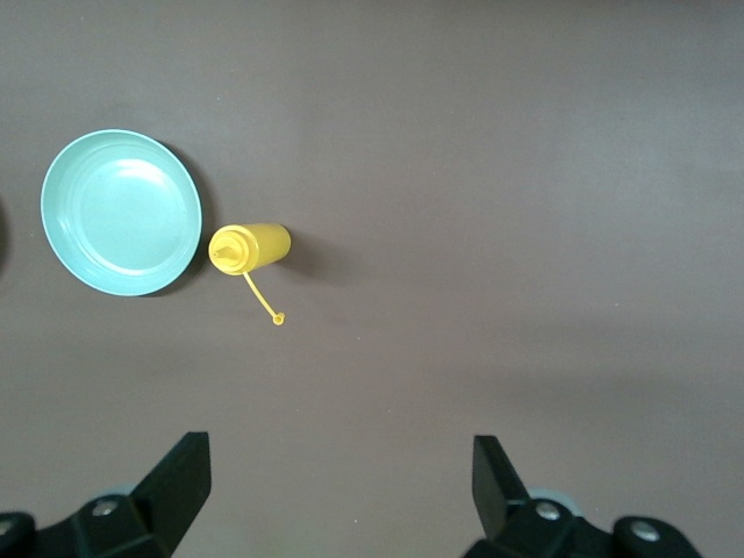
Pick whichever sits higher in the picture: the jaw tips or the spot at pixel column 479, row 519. The jaw tips
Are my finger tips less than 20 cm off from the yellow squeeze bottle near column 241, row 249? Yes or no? No
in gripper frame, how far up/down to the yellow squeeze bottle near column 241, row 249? Up 5.9 cm
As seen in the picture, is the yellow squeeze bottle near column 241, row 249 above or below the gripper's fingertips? Above
